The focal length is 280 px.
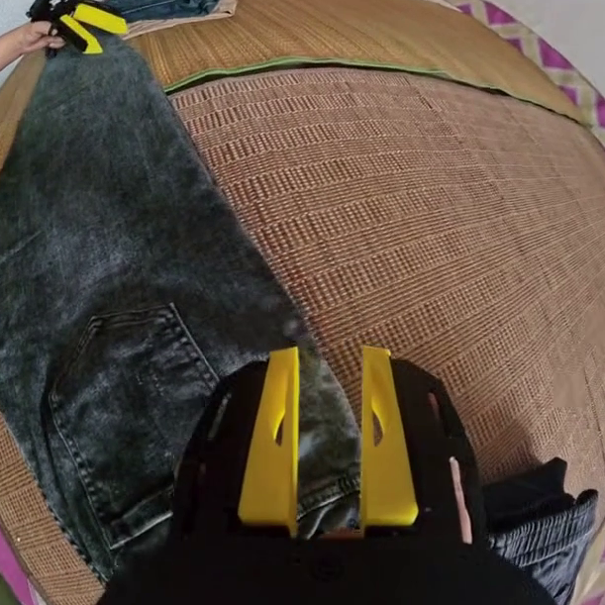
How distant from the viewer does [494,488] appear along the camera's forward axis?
0.24 m

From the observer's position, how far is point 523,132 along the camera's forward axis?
2.038 ft

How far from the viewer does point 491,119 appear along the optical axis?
58.9 cm

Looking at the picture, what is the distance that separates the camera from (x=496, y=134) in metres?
0.56

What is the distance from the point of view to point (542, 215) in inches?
19.20

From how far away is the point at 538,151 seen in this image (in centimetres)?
60.4

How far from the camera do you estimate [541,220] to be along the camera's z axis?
0.48 metres
